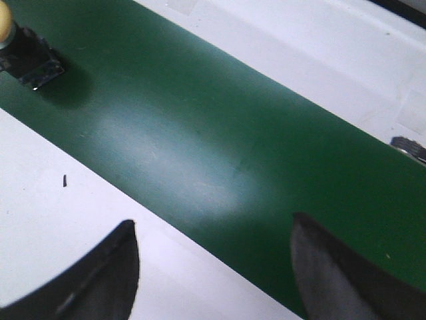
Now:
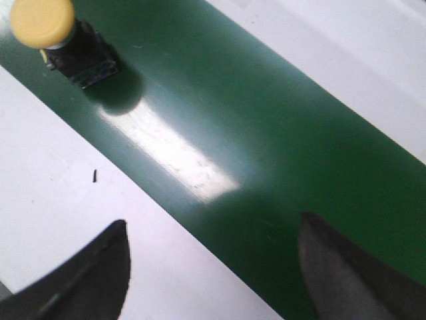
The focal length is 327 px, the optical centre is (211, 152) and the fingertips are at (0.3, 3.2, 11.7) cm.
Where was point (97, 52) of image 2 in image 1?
[40, 52]
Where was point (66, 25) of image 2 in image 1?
[5, 27]
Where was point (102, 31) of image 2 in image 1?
[46, 37]
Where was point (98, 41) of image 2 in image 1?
[41, 43]
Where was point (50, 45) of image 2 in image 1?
out of view
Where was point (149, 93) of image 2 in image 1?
[98, 90]
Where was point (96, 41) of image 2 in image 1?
[39, 43]
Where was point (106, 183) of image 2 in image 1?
[76, 186]
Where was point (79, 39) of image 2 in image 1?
[20, 41]
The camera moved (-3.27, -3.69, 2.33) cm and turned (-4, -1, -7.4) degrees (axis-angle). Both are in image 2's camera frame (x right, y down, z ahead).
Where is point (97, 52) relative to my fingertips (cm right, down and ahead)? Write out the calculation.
In image 1: (40, 52)
Lens distortion: small
Without the rotation = (40, 52) rotated by (4, 1, 7.4) degrees = (59, 6)
Parallax in y = 6 − 52 = -46 px
Pixels from centre = 6 − 152 = -146 px
Depth = (focal length × move down − pixels from centre × move ahead) ÷ parallax = (327 × (-3.69) − (-146) × 2.33) ÷ (-46) = (-1206.63 − (-340.18)) ÷ (-46) = -866.45 ÷ (-46) = 18.8 cm
Right of the camera = (x − centre x) × depth ÷ focal length = (97 − 211) × 18.8 ÷ 327 = -6.6 cm
Down from the camera = (y − centre y) × depth ÷ focal length = (52 − 152) × 18.8 ÷ 327 = -5.7 cm
Offset = (right, down, depth) − fingertips = (-6.6, -5.7, 18.8) − (0.3, 3.2, 11.7) = (-6.9, -8.9, 7.1) cm
Between the fingers? no
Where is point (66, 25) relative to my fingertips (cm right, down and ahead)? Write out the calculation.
In image 1: (5, 27)
Lens distortion: small
Without the rotation = (5, 27) rotated by (4, 1, 7.4) degrees = (26, -24)
Parallax in y = -24 − 25 = -49 px
Pixels from centre = -24 − 152 = -176 px
Depth = (focal length × move down − pixels from centre × move ahead) ÷ parallax = (327 × (-3.69) − (-176) × 2.33) ÷ (-49) = (-1206.63 − (-410.08)) ÷ (-49) = -796.55 ÷ (-49) = 16.3 cm
Right of the camera ≈ -7.1 cm
Down from the camera ≈ -6.2 cm
Offset = (right, down, depth) − fingertips = (-7.1, -6.2, 16.3) − (0.3, 3.2, 11.7) = (-7.4, -9.4, 4.6) cm
Between the fingers? no
